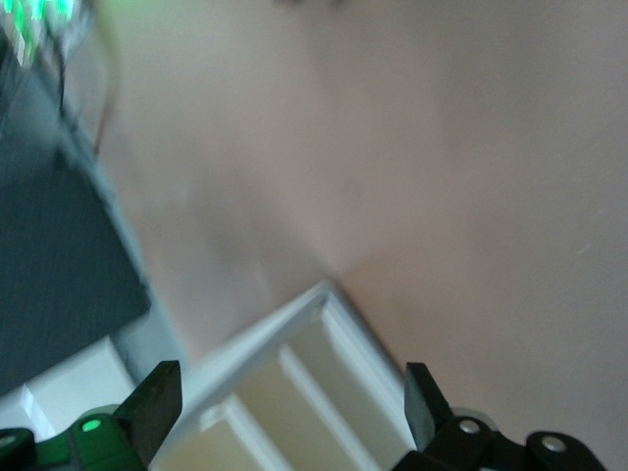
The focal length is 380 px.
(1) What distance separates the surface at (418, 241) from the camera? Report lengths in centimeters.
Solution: ~31.3 cm
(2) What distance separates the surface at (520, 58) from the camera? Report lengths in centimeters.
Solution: ~21.8 cm
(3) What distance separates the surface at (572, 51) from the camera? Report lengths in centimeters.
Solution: ~20.2 cm
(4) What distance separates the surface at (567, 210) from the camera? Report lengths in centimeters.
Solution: ~23.5 cm
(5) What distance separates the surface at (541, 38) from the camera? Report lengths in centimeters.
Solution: ~20.8 cm
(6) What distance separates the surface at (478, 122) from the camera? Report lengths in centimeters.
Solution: ~24.6 cm
